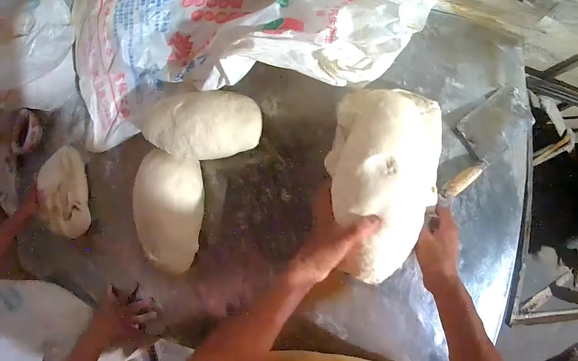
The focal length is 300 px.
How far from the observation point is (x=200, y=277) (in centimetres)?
55.8

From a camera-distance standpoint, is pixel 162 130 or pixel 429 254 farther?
pixel 162 130

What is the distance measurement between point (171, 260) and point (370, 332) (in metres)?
0.392

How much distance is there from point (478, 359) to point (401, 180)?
11.07 inches

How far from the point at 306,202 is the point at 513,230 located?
16.48 inches

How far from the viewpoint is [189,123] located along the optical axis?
0.486m

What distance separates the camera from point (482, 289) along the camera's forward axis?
18.71 inches

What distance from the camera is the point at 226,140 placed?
0.493 metres

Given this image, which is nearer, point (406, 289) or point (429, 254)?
point (429, 254)

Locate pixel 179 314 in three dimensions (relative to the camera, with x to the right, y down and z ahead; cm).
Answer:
(-23.5, 26.4, 54.6)

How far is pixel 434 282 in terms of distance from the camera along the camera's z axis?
38.6 cm

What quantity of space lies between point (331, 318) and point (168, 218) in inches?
13.60

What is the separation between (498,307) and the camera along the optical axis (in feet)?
1.507

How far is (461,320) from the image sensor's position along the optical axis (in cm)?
33.7

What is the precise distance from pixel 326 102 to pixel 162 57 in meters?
0.379

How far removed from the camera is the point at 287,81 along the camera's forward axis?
1.897 feet

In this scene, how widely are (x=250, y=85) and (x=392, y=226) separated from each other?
15.07 inches

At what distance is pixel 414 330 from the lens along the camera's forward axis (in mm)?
491

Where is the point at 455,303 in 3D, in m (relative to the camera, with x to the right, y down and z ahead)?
(0.228, 0.173, 0.352)

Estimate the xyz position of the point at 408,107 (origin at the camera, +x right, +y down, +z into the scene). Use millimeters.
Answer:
(174, -111, 416)
